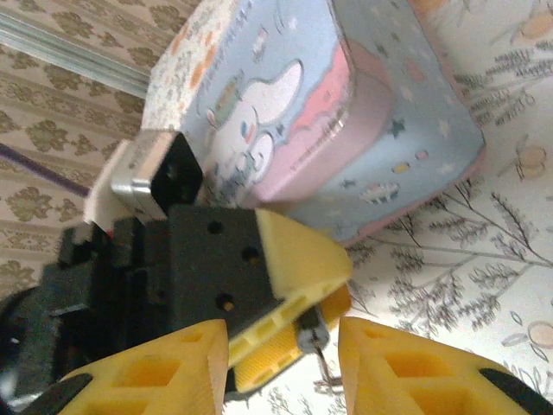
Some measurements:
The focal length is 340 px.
**Question:** Does the robot need to move its hand up or down, as its camera sees things, to point at the tin @ [346, 130]?
**Answer:** Up

**Question:** I need the approach-axis distance from the fingertips to the padlock @ [311, 332]. Give it in centimeters.
**Answer:** 3 centimetres

**Question:** Say the depth of the tin @ [346, 130]. Give it in centimeters.
**Answer:** 10 centimetres

**Question:** Say whether the arm needs to shift left or right to align with the padlock @ [311, 332].
**Answer:** Right

**Question:** Left or right of the claw is the tin @ [346, 130]?
**Answer:** Right

